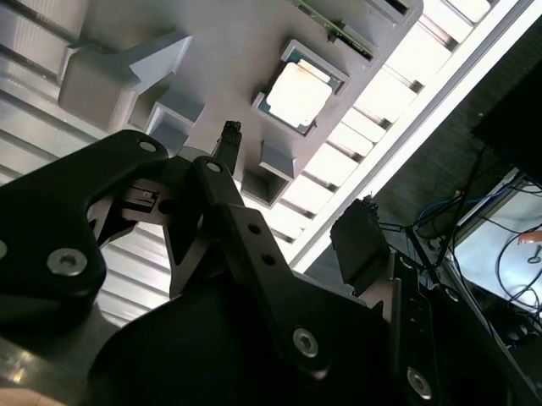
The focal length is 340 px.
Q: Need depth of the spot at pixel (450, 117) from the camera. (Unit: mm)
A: Depth: 1158 mm.
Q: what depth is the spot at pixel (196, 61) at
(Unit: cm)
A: Looks like 27.4 cm.
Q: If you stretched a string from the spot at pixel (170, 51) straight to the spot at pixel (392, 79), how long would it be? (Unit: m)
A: The distance is about 0.182 m.
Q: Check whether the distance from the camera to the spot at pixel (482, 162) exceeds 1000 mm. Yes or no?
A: Yes.
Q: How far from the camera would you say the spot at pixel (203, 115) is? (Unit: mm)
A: It's roughly 299 mm from the lens.
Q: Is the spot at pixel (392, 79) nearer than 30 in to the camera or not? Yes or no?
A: Yes.
